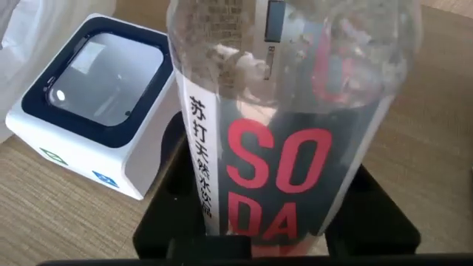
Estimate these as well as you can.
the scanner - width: 9.3 cm.
